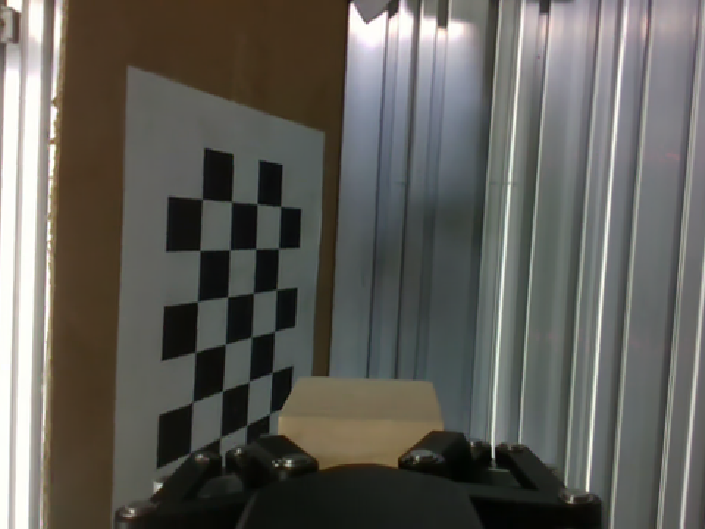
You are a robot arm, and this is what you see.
The direct distance between the surface at (626, 503) and the surface at (171, 72) works out to 48 cm.
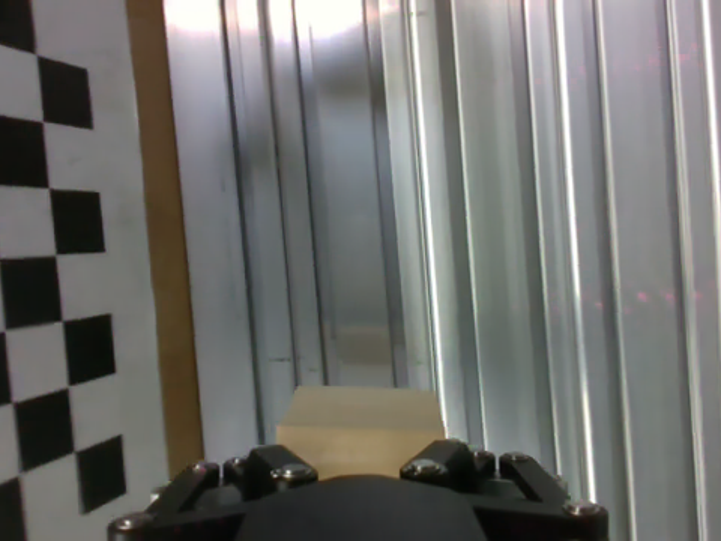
The direct distance between the surface at (137, 56) and the surface at (212, 126) works out to 5 cm.
